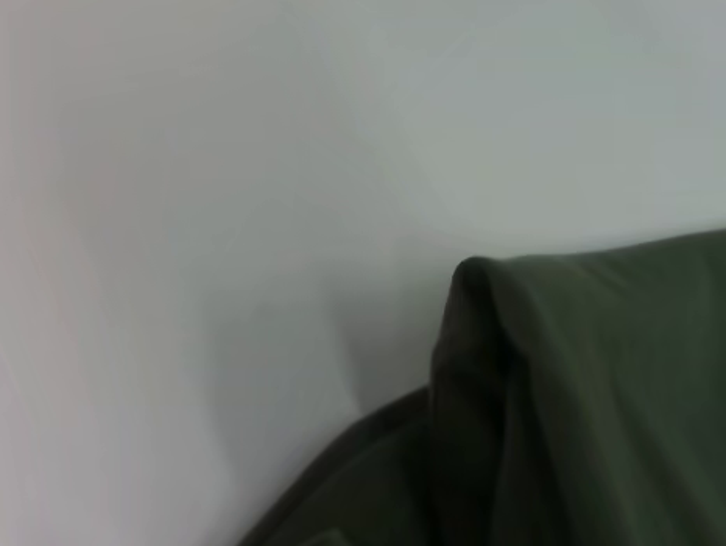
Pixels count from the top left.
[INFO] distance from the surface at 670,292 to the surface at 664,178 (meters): 0.071
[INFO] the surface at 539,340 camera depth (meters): 0.208
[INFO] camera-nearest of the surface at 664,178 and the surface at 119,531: surface at 119,531
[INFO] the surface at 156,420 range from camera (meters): 0.218
